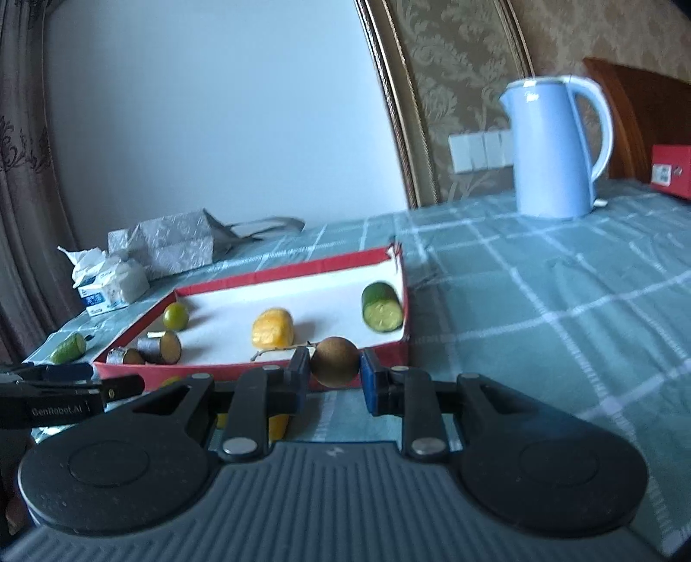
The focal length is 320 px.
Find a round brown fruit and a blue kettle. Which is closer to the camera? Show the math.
Round brown fruit: pixel (334, 363), depth ≈ 12.6 cm
Blue kettle: pixel (555, 176), depth ≈ 40.6 cm
Comparison: 12.6 < 40.6
Closer to the camera: round brown fruit
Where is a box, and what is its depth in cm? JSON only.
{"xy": [320, 293], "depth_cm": 37.1}
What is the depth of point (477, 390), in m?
0.08
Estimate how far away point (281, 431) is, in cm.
18.4
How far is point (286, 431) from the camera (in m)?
0.19
